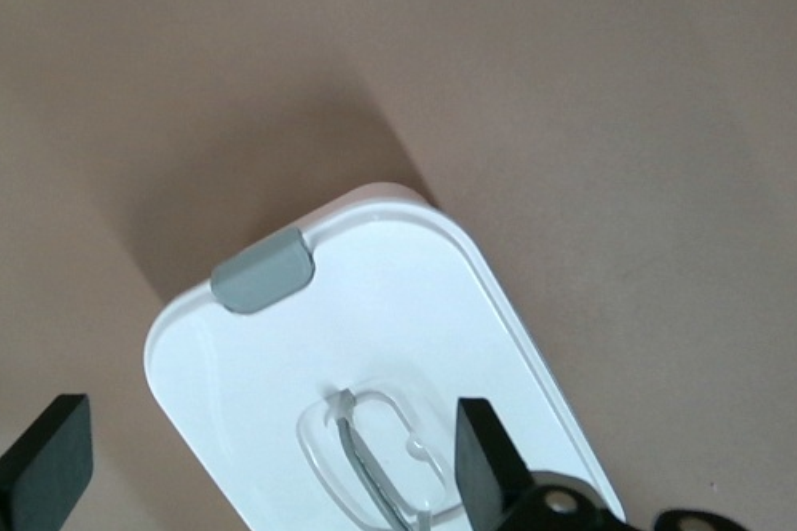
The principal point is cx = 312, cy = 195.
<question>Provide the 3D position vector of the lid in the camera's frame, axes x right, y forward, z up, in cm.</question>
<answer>(0.0, 39.5, -11.2)</answer>
